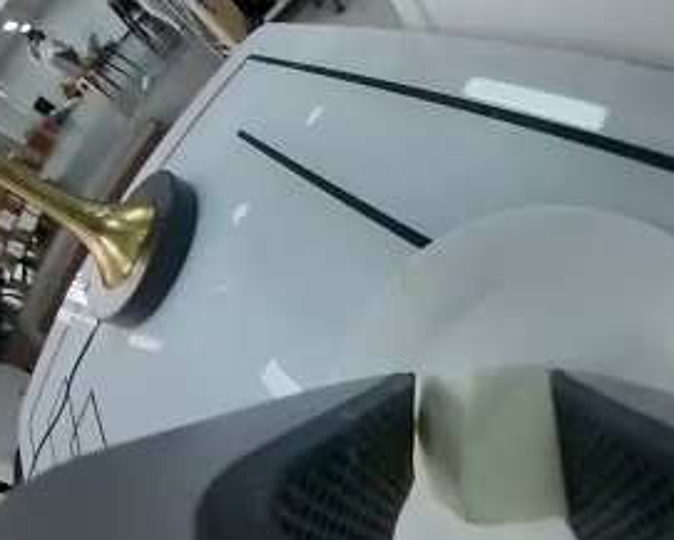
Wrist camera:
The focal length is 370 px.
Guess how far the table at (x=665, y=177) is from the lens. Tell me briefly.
About 10.5 centimeters.
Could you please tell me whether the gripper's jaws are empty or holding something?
The jaws appear to be holding a pale, block-shaped object.
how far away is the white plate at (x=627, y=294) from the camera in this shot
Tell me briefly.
10.2 centimeters.
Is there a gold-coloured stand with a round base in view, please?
Yes, a shiny gold-coloured stand with a round, dark-edged base is on the left.
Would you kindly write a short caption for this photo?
Robot gripper working over a glossy white tabletop
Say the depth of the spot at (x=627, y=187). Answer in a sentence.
That's 11.5 centimeters.
